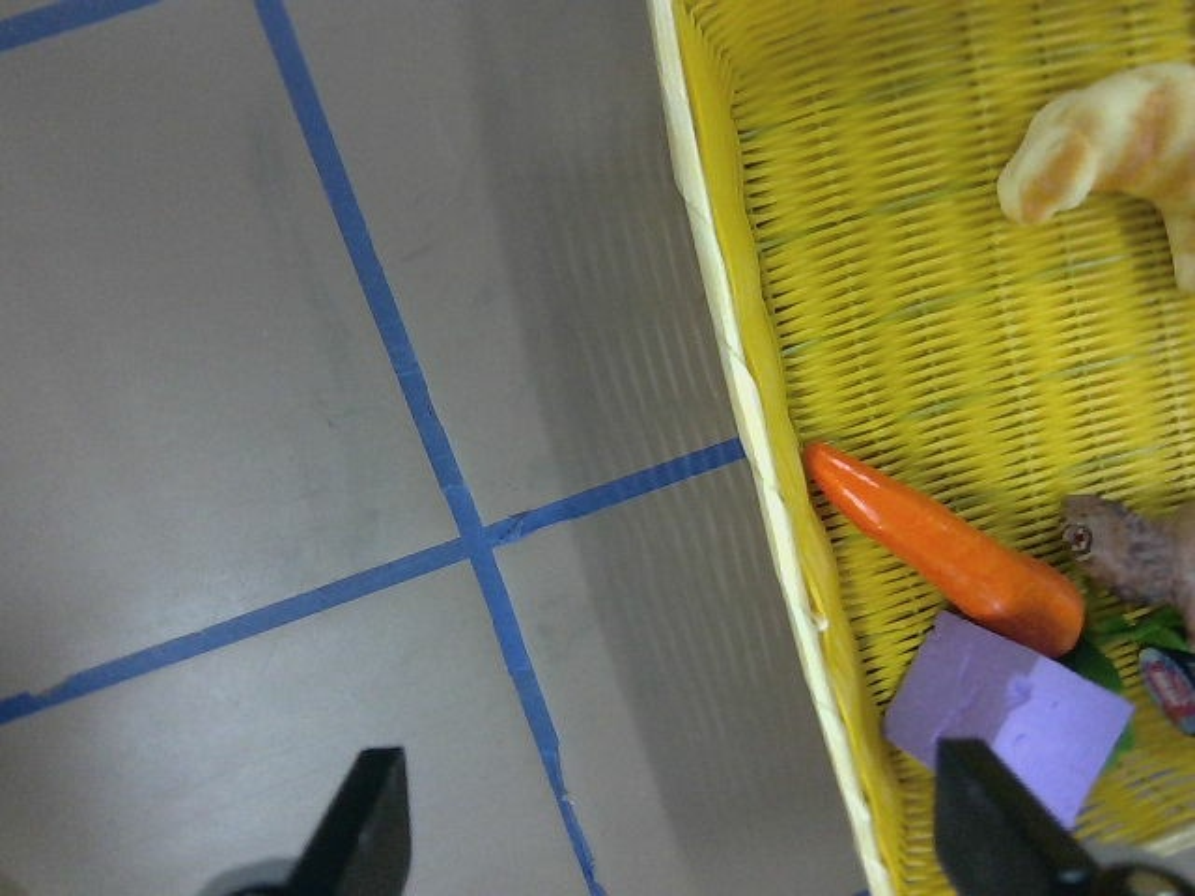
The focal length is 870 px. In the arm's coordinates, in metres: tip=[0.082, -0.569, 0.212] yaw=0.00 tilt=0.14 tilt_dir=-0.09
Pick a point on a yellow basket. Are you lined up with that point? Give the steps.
Yellow basket: pixel (1005, 364)
Where the gripper would land: (563, 531)
Error right in the picture ≈ 0.194 m
Error up in the picture ≈ 0.066 m
Picture right, in the arm's axes = (cos(yaw), sin(yaw)) = (cos(0.00), sin(0.00)) = (1.000, 0.000)
Picture up, in the arm's axes = (-sin(yaw), cos(yaw)) = (0.000, 1.000)
Move = error right × picture right + error up × picture up = 0.194 × (1.000, 0.000) + 0.066 × (0.000, 1.000) = (0.194, 0.066) m
Goal = tip + move = (0.082, -0.569) + (0.194, 0.066) = (0.276, -0.503) m
Distance to move = √(0.194² + 0.066²) = 0.205 m
Lined up (within 0.02 m)? 0.205 ≥ 0.02, so no
